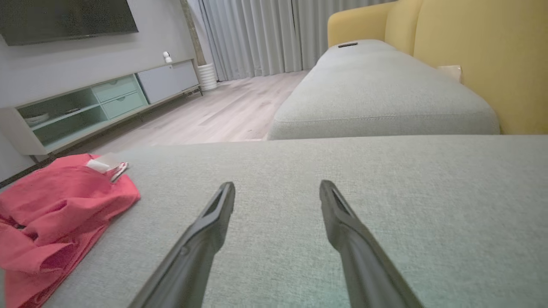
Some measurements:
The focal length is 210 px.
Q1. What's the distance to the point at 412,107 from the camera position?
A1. About 484 millimeters

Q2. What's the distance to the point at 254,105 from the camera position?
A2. About 2053 millimeters

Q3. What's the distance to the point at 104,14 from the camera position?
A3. About 1946 millimeters

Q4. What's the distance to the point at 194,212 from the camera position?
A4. About 230 millimeters

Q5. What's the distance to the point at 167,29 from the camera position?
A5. About 2735 millimeters

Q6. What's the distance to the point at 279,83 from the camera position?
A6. About 2776 millimeters

